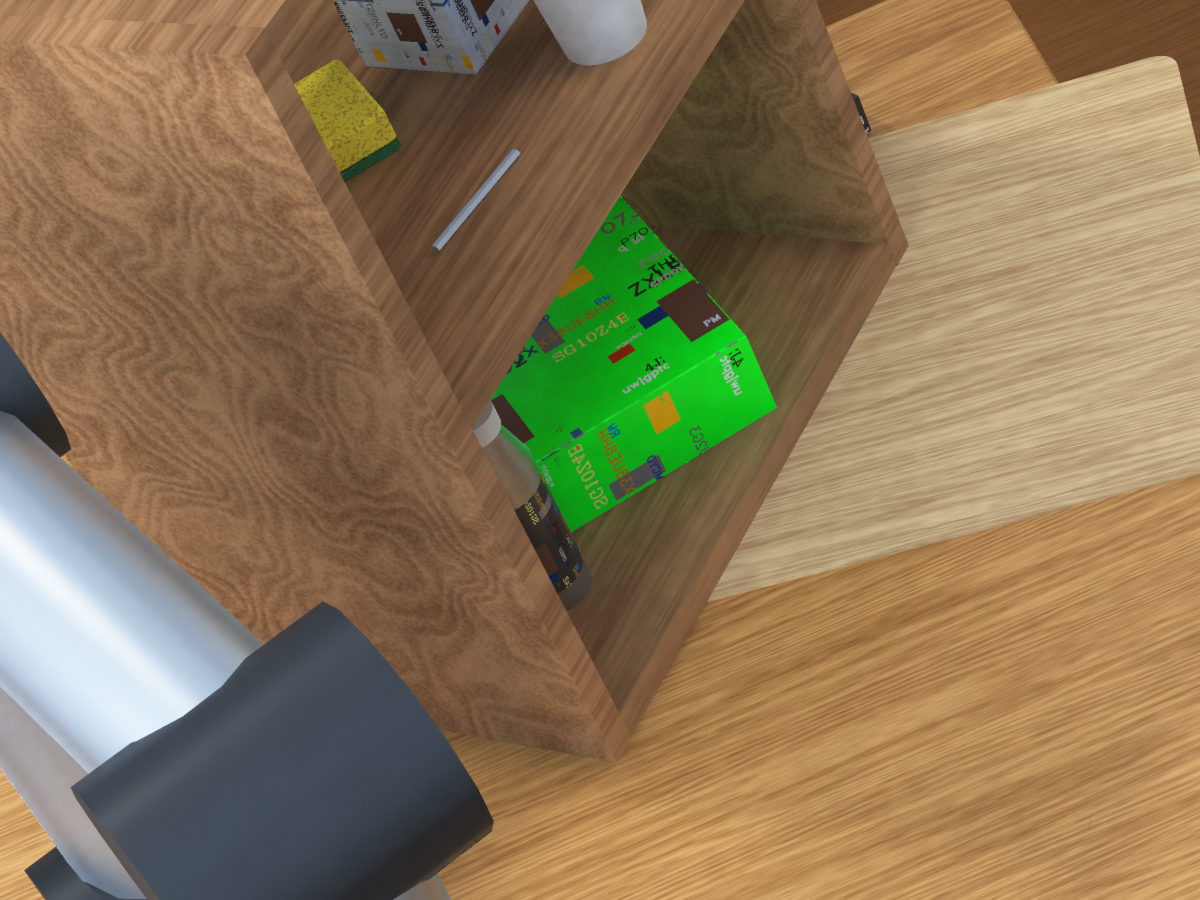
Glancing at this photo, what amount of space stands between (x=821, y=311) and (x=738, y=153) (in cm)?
10.6

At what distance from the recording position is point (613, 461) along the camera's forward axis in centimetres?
190.4

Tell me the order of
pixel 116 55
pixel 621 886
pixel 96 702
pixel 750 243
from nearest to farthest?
1. pixel 96 702
2. pixel 116 55
3. pixel 621 886
4. pixel 750 243

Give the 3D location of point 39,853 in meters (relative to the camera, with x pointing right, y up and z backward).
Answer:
(-0.312, -0.224, -1.912)

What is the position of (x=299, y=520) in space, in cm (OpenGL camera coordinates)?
(-15.5, -3.6, -177.0)

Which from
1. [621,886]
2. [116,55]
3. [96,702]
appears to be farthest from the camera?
[621,886]

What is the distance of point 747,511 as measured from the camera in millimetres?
1896

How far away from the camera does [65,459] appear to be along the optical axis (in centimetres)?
215.5

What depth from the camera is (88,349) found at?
173.7 cm

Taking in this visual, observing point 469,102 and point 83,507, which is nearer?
point 83,507

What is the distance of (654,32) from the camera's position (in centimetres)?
181.3

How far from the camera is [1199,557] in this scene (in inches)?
69.80

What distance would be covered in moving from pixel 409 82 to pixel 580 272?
183 millimetres

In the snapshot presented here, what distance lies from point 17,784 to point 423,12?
1.644 feet

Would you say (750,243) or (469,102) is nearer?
(469,102)

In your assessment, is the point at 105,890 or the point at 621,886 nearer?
the point at 105,890

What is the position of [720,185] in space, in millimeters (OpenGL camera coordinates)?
(71, 156, -2030)

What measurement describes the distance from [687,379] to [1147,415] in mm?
251

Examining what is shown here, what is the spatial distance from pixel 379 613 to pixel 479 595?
82 millimetres

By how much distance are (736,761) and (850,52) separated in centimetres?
57.6

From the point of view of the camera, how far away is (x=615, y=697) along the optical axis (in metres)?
1.817

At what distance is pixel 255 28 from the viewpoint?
1502 millimetres

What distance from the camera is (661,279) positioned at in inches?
76.96
